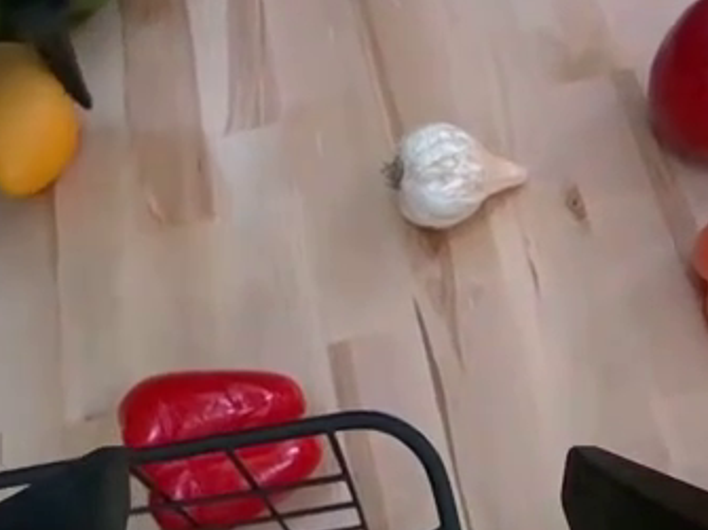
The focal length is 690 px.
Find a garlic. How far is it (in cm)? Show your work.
Pixel: (444, 172)
Edge pixels: (423, 127), (474, 209)
Size in pixels = sqrt((474 - 423)^2 + (209 - 127)^2) = 97 px
True size ≈ 4.2 cm
Distance = focal length * true size / size in pixels = 690 * 4.2 / 97 = 29.9 cm
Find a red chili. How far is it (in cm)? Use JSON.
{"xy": [187, 404], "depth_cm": 26.1}
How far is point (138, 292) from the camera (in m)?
0.34
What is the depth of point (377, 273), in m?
0.33
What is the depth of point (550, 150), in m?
0.33
